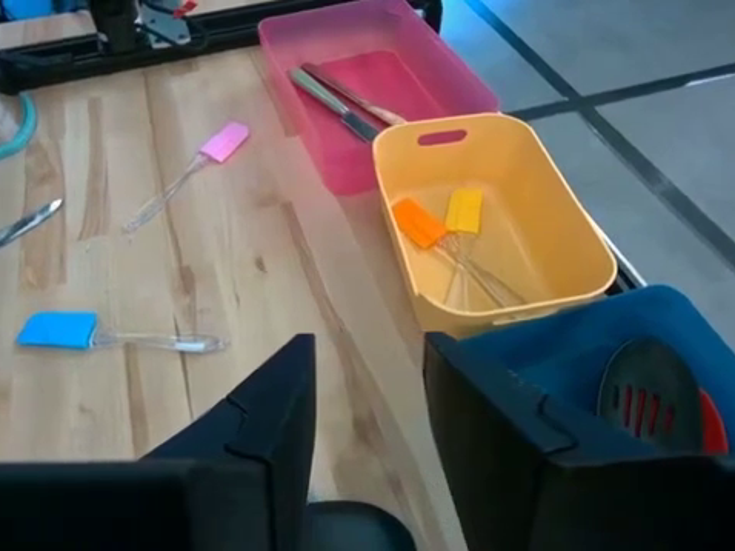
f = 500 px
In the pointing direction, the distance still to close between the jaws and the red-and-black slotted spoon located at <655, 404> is 19.6 centimetres.
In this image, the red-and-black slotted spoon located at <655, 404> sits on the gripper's right.
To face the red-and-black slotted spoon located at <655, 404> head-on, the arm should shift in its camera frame down.
